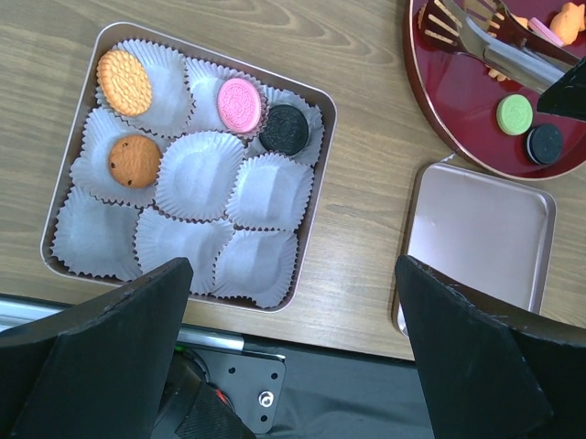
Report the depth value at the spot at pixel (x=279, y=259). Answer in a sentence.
The spot at pixel (x=279, y=259) has a depth from the camera of 12.2 inches.
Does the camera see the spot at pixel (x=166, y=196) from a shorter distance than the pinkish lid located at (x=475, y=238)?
Yes.
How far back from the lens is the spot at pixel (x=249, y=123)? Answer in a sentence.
The depth at the spot at pixel (x=249, y=123) is 11.3 inches.
